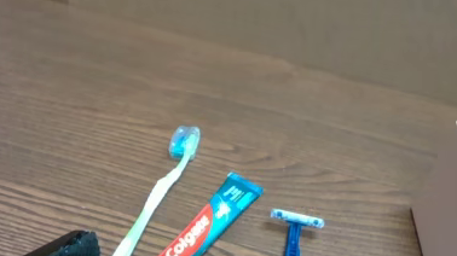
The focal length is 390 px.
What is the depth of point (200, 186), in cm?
34.7
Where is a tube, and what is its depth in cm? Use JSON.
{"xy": [238, 192], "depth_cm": 33.7}
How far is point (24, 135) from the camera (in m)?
0.355
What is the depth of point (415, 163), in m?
0.451
